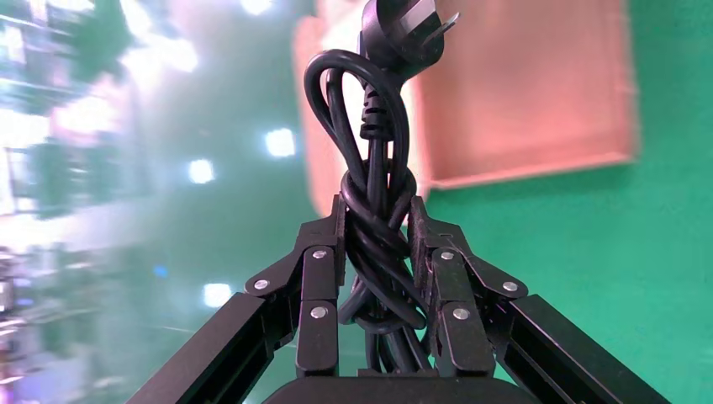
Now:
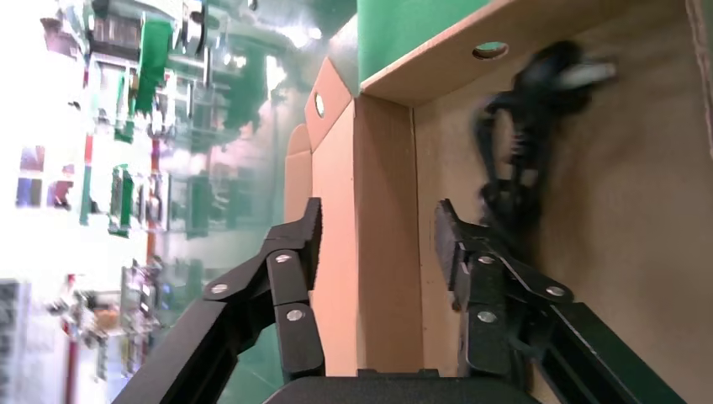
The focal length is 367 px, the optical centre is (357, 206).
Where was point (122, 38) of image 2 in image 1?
out of view
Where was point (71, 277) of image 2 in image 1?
out of view
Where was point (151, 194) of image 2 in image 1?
out of view
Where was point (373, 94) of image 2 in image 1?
out of view
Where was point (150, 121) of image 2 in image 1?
out of view
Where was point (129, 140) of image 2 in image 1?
out of view
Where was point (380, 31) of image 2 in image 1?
out of view
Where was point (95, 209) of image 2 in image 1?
out of view
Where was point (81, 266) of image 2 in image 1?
out of view
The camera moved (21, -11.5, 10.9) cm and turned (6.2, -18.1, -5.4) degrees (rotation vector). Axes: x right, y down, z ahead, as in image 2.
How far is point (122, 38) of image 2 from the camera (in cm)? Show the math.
Match in image 1: out of view, so can't triangulate
Estimated depth: about 486.1 cm
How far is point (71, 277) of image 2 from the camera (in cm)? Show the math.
Match in image 1: out of view, so can't triangulate
Estimated depth: about 608.4 cm
